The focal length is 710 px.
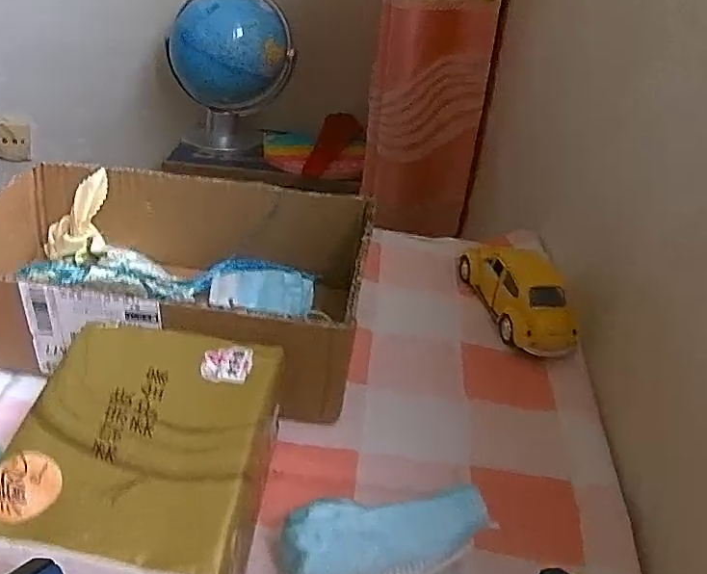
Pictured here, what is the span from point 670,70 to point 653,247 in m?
0.103

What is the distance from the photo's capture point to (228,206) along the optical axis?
44.5 centimetres

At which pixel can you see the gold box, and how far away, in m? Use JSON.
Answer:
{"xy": [142, 485], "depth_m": 0.231}

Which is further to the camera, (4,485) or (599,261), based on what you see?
(599,261)

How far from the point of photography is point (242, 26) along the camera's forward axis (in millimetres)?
1076

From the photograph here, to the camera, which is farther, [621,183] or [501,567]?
[621,183]

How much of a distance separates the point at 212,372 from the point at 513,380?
0.199 m

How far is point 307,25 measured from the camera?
125.9 centimetres

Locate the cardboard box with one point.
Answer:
(151,283)

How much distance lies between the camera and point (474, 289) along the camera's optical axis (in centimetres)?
50.3

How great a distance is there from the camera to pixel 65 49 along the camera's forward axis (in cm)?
127.3

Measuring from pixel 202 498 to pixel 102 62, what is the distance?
49.25 inches

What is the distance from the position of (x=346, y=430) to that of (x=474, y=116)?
2.155ft

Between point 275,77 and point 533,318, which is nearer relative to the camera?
point 533,318

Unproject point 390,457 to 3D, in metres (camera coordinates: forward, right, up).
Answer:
(0.346, 0.019, -0.084)

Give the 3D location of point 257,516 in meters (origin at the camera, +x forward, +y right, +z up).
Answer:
(0.300, -0.042, -0.100)

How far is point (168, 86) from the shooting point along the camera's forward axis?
1313 millimetres

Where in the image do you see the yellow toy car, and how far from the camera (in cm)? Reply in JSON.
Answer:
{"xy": [522, 298], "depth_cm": 44.1}

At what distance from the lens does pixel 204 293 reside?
15.69 inches

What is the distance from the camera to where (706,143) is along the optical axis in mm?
319

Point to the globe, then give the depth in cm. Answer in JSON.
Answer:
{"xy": [232, 38], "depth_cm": 107.5}
